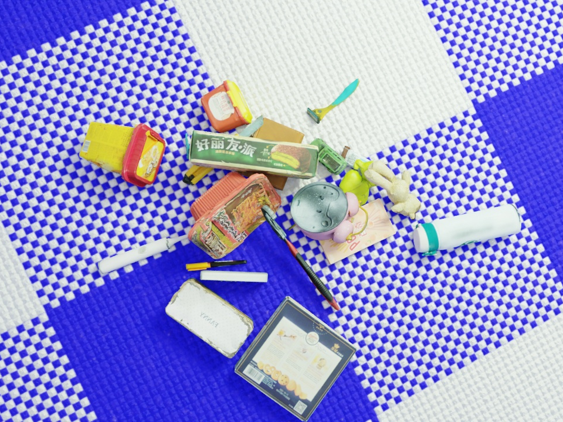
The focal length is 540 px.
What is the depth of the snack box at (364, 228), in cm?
114.2
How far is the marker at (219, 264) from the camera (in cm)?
110.8
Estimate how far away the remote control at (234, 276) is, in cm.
109.3
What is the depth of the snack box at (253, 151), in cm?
105.1
